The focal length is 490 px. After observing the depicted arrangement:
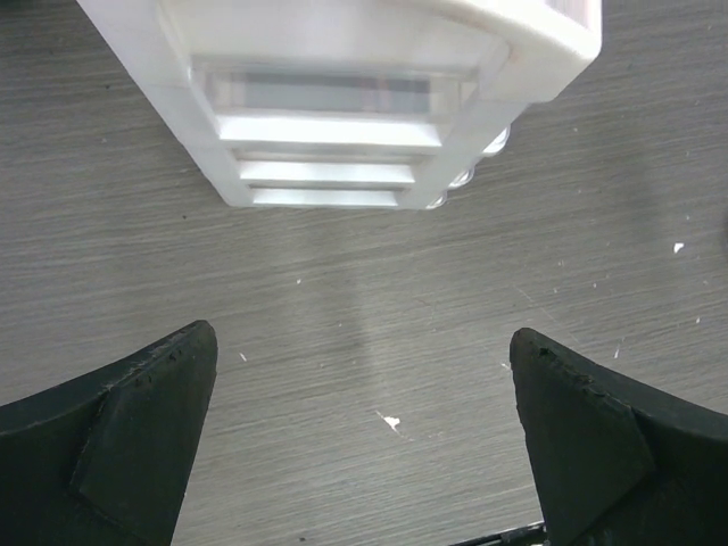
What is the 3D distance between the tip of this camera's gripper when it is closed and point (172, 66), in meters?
0.111

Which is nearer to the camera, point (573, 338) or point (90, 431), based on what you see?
point (90, 431)

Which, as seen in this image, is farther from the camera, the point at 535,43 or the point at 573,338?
the point at 573,338

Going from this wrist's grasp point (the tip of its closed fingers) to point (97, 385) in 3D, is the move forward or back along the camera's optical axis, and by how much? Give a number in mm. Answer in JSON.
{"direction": "back", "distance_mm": 55}

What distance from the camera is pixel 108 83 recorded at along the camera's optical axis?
1.229ft

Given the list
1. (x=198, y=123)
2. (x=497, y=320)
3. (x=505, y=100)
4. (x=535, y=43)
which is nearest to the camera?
(x=535, y=43)

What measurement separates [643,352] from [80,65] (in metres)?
0.498

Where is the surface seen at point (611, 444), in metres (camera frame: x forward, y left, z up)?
(0.086, -0.044, -0.030)

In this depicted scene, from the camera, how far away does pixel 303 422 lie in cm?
36.5

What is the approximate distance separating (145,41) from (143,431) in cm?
11.8

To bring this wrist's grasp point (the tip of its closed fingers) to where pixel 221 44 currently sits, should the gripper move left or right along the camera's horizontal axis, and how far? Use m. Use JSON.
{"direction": "left", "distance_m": 0.046}

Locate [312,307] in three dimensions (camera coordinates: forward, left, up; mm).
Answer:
(374, 39, -26)

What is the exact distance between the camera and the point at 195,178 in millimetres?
375

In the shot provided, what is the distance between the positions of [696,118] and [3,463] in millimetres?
518

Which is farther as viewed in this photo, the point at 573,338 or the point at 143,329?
the point at 573,338

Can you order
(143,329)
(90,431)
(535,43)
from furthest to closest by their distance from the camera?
(143,329), (535,43), (90,431)

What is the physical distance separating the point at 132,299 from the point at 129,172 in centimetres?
9.6

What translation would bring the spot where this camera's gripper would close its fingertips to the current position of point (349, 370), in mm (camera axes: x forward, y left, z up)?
(223, 10, -55)

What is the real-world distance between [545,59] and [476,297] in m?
0.243

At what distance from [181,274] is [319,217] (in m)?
0.111

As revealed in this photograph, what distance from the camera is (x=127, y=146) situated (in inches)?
14.64

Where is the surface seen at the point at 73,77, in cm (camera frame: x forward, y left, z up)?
(37.2, 22.1, 14.8)

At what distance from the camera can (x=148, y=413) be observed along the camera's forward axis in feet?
0.335

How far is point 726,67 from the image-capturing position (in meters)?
0.431

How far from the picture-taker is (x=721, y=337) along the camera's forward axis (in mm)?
405

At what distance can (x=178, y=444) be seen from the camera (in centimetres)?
11.8

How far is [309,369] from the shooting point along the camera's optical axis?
1.212ft
